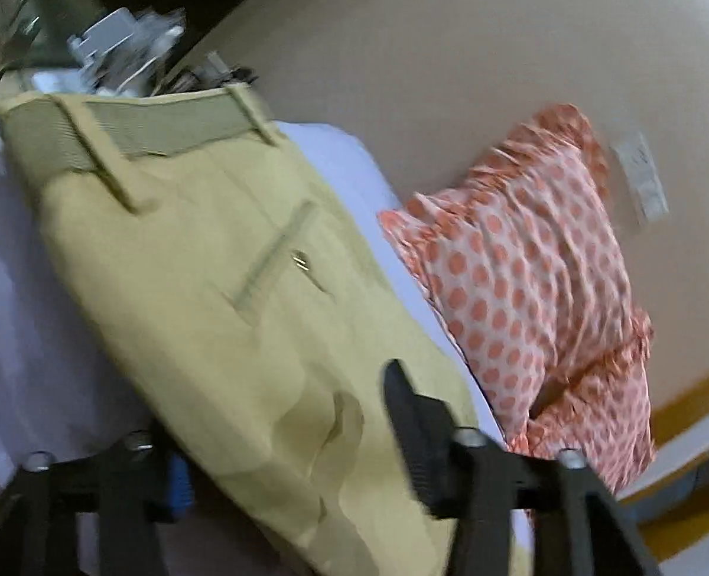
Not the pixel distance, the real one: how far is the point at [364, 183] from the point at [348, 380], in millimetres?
347

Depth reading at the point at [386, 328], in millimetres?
226

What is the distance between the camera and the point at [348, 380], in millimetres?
150

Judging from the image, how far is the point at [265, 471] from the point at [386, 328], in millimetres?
149

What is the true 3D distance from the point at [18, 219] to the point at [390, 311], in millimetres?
222

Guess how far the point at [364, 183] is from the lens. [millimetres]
451

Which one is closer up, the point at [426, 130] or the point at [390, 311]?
point at [390, 311]

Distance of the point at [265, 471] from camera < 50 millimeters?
no

